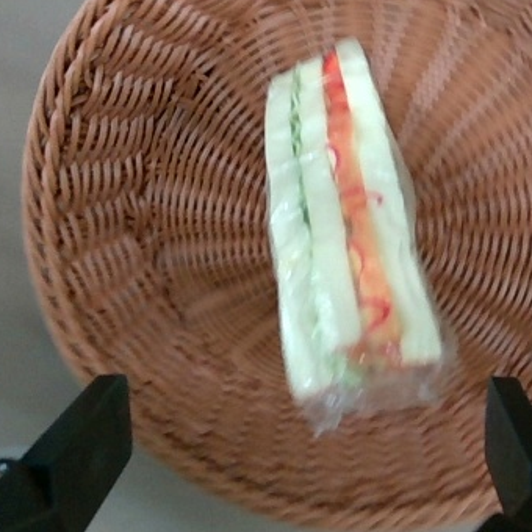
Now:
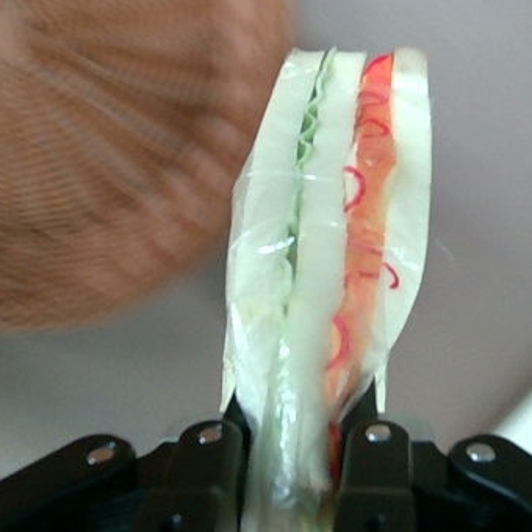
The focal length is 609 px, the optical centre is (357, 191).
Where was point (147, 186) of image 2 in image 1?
[515, 342]
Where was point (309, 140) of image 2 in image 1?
moved
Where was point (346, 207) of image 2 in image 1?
moved
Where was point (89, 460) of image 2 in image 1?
on the gripper
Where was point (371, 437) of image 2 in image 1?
on the gripper
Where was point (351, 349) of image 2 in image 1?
moved
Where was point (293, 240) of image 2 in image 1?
moved
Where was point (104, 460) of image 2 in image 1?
on the gripper
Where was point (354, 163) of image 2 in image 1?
moved
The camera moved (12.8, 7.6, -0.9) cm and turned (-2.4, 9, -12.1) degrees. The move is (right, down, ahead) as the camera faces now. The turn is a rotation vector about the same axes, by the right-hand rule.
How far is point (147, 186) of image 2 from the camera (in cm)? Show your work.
Match in image 1: (515, 342)
Lens distortion: small
Corrected for the turn = (515, 342) rotated by (2.4, -9, 12.1) degrees = (385, 331)
Parallax in x = 385 - 147 = 238 px
Pixels from centre = 385 - 357 = 28 px
Depth = (focal length * move right - pixels from centre * move ahead) / parallax = (609 * 12.8 - 28 * (-0.9)) / 238 = (7795.2 - (-25.2)) / 238 = 7820.4 / 238 = 32.9 cm
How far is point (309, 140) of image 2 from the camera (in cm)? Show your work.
Match in image 1: it moved, so can't triangulate
Depth by eye: about 15.4 cm
